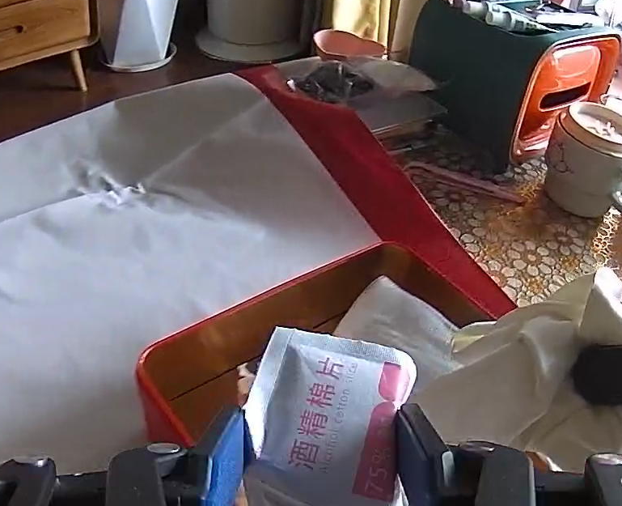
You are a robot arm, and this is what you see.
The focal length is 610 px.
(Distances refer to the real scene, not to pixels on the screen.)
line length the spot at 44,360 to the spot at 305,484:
273 millimetres
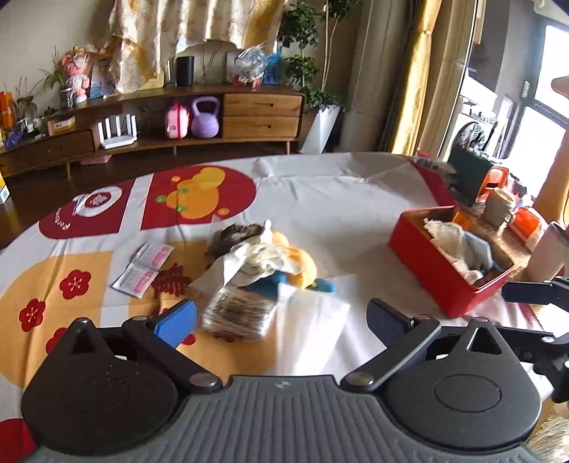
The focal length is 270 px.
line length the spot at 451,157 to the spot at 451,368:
765 millimetres
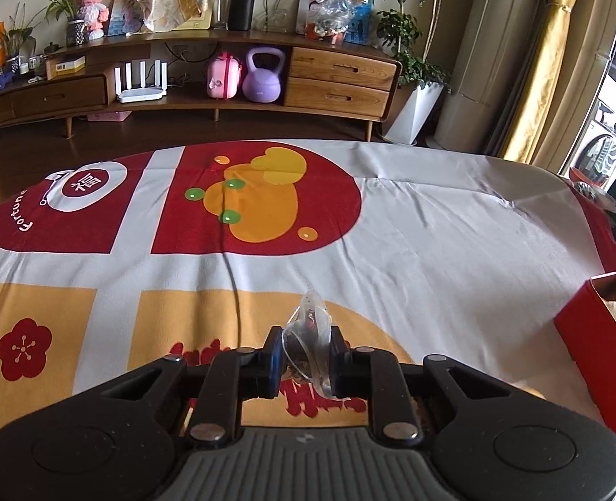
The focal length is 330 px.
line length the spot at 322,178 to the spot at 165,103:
1301 millimetres
